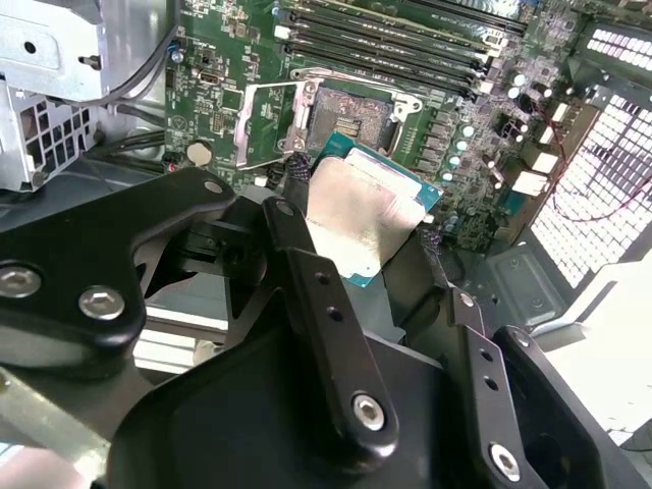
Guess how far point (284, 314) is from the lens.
It's about 8.3 centimeters away.
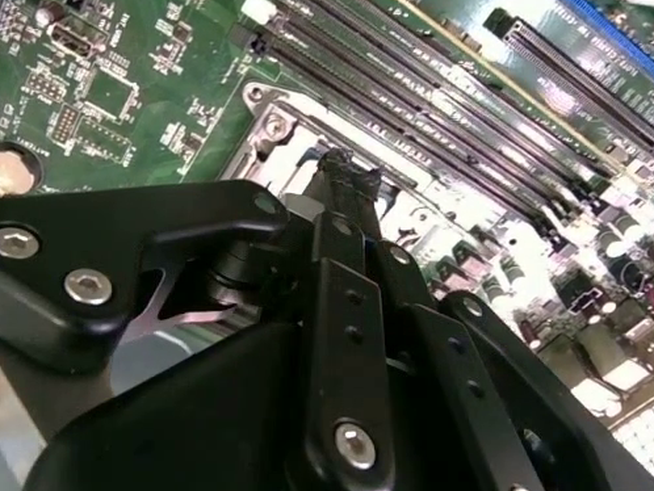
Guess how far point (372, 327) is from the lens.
It's about 8.7 centimeters away.
